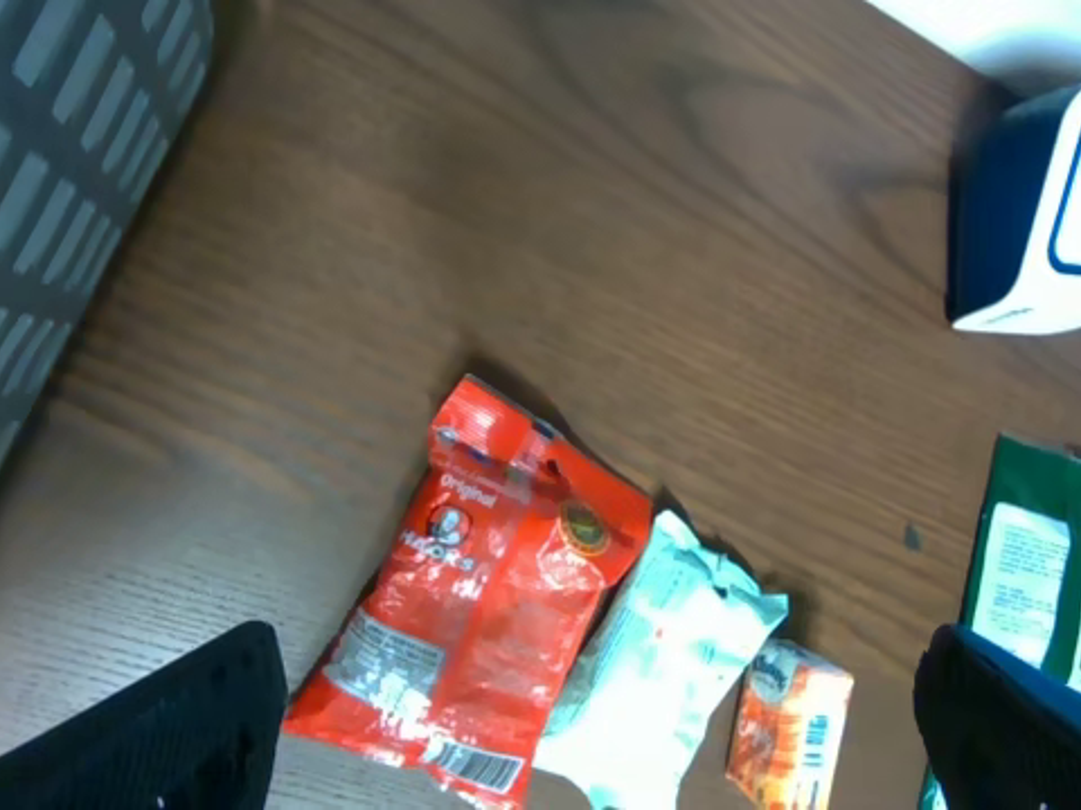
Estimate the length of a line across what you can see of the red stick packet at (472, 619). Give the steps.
Physical size ≈ 15.2 cm
Endpoints: (401, 765), (563, 438)
Apparent size = √((563 - 401)² + (765 - 438)²) = 365 px
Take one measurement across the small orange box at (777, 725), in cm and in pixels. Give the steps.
Physical size ≈ 5.2 cm
Endpoints: (736, 717), (838, 738)
Apparent size = √((838 - 736)² + (738 - 717)²) = 104 px
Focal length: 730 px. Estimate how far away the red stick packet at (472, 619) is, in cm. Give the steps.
Depth = focal length × physical size / apparent size = 730 × 15.2 / 365 = 30.4 cm
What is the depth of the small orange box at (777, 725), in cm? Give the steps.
Depth = focal length × physical size / apparent size = 730 × 5.2 / 104 = 36.5 cm
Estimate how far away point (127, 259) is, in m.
0.295
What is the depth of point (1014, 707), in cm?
7.4
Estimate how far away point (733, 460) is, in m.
0.378
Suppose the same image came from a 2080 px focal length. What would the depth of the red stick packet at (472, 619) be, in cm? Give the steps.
Depth = focal length × physical size / apparent size = 2080 × 15.2 / 365 = 86.6 cm
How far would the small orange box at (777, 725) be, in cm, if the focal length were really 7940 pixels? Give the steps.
Depth = focal length × physical size / apparent size = 7940 × 5.2 / 104 = 397.0 cm
